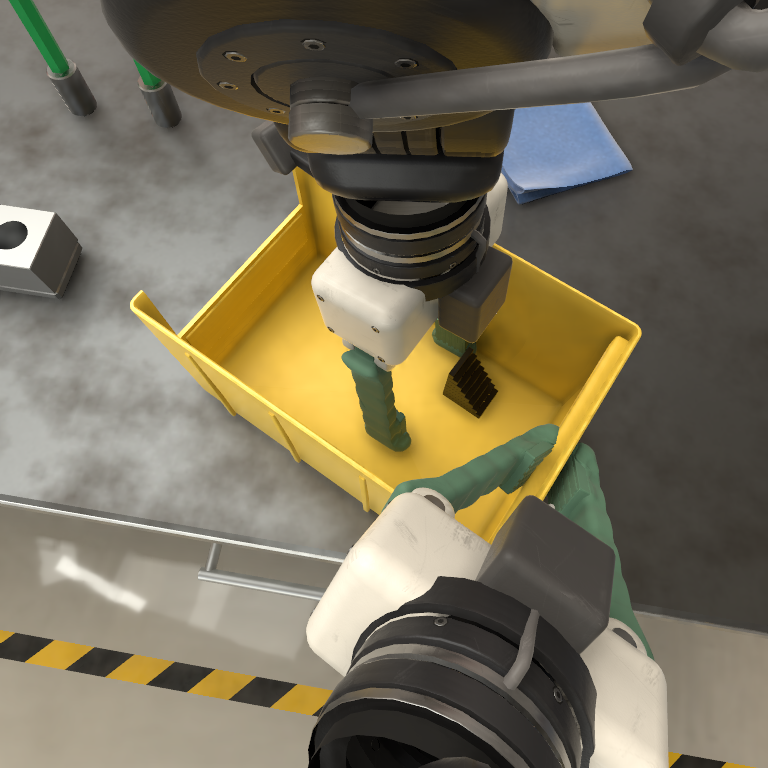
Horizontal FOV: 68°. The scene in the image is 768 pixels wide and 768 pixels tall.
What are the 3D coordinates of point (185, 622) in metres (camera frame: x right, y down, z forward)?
(-0.399, 0.479, 1.147)

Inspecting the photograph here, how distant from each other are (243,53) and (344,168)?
0.395 ft

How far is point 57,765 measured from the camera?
3.466ft

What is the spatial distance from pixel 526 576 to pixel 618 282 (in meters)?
0.369

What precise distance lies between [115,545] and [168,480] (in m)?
0.943

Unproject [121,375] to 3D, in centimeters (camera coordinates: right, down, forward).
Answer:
(-19.6, -0.6, 42.5)

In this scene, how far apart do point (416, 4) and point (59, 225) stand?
1.440 ft

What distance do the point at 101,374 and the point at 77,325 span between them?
48 mm

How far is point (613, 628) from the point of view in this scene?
0.627ft

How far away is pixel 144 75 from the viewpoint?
467 mm

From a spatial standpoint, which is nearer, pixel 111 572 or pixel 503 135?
pixel 503 135

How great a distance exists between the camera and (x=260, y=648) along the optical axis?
3.710 ft

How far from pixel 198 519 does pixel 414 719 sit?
296 millimetres

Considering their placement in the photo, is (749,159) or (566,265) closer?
(566,265)

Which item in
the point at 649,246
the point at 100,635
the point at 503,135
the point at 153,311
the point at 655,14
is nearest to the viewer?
the point at 655,14

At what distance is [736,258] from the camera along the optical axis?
18.42 inches

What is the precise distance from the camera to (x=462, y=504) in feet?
0.795

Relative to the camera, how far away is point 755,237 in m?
0.476

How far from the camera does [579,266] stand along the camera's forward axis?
464mm

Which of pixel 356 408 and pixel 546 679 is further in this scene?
pixel 356 408

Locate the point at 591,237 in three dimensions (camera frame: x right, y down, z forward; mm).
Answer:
(172, -122, 474)

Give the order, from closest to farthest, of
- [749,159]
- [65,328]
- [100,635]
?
[65,328] < [749,159] < [100,635]

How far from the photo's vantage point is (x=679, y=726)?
3.573ft
